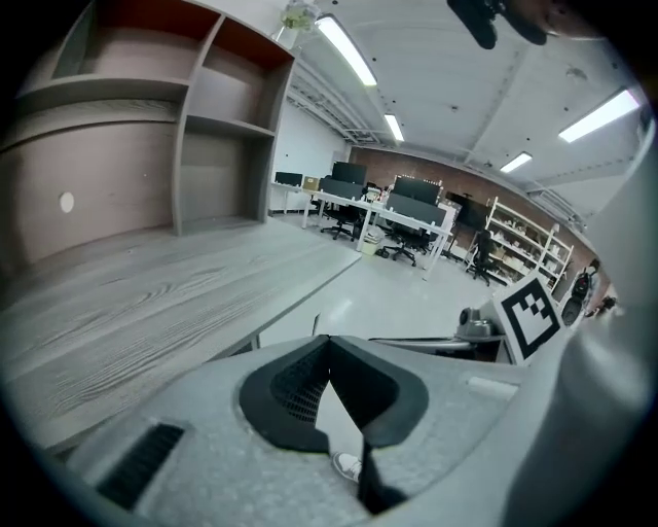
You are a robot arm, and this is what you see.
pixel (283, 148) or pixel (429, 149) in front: Pixel (283, 148).
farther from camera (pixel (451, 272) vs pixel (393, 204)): Pixel (451, 272).
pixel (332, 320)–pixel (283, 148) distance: 12.5 ft.
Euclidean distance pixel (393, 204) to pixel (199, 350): 7.9 ft.
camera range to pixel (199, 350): 0.3 ft.
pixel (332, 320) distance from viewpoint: 3.9 ft.
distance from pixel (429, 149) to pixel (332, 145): 9.9 ft.
